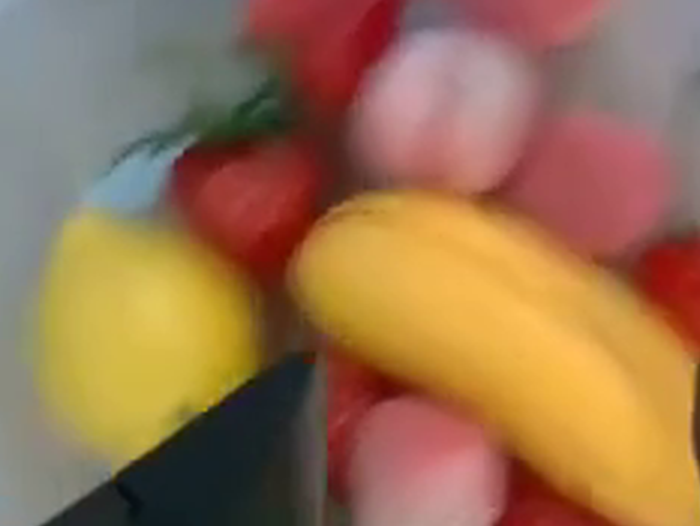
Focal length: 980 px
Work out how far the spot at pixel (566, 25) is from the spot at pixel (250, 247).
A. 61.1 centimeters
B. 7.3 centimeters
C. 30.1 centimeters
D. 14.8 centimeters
B
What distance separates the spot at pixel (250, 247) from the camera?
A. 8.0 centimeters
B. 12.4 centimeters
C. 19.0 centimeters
C
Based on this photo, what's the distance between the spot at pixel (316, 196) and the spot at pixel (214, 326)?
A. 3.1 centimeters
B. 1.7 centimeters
A
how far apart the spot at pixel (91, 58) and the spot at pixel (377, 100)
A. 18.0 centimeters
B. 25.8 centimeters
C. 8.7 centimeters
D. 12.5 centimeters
C
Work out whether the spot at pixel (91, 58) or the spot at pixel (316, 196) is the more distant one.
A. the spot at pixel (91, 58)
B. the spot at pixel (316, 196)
A
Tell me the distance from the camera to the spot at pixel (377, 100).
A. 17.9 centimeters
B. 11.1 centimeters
A
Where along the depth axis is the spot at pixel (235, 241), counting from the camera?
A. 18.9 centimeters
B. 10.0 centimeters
A
